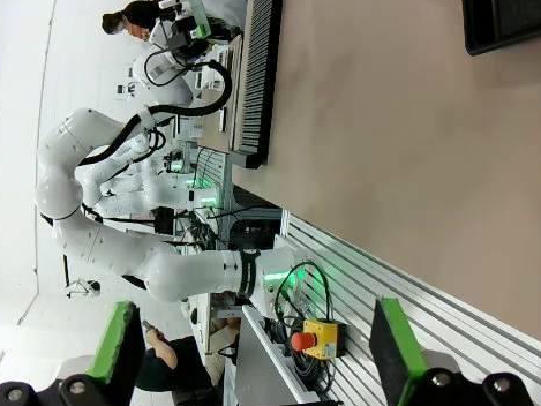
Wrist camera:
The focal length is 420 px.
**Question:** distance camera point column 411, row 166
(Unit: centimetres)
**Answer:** 43.5cm

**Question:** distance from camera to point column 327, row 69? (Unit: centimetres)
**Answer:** 64.8cm

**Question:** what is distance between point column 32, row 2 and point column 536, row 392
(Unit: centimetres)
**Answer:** 560.7cm

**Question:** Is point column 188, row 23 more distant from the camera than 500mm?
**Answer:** yes

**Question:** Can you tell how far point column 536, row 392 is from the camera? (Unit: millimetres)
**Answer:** 363mm

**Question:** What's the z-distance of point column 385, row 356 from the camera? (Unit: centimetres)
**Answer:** 11.4cm

